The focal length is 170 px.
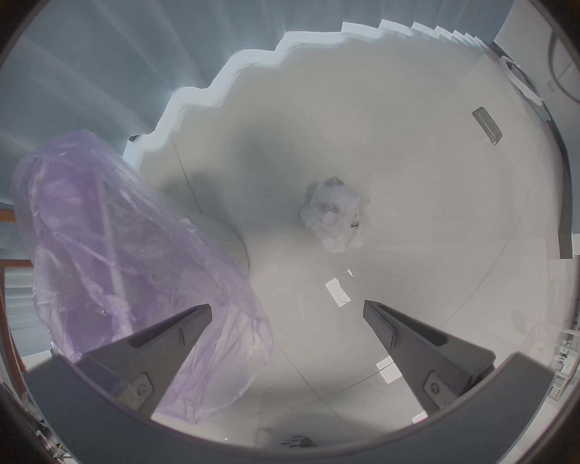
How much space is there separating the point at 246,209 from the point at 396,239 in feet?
0.900

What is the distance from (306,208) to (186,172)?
0.283m

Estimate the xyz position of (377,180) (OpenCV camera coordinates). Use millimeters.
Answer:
(160, -92, 272)

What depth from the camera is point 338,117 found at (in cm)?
29.1

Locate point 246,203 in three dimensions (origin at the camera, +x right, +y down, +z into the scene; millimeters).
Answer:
(-81, -52, 297)

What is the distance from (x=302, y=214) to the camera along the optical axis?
269 millimetres

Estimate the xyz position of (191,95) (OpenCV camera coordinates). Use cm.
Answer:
(-28.0, -38.7, 33.7)

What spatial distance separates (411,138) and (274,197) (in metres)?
0.315

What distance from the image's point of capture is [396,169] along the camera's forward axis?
27.0 cm

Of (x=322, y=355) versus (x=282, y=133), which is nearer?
(x=322, y=355)

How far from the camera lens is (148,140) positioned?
352mm

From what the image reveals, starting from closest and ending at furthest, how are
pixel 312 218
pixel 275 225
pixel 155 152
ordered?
pixel 312 218 → pixel 275 225 → pixel 155 152

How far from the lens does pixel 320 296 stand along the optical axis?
269mm

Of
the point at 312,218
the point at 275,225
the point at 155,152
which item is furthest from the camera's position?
the point at 155,152

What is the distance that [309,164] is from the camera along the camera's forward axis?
0.948ft

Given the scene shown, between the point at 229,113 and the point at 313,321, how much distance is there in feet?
1.561

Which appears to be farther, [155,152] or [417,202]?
[155,152]

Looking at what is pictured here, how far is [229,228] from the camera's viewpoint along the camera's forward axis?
29.5 centimetres

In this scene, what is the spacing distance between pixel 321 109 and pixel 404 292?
1.295 feet

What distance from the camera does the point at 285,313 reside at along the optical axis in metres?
0.273

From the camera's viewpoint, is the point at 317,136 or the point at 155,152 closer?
the point at 317,136

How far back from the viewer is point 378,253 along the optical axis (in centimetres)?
26.3

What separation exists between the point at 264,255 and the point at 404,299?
0.265 metres
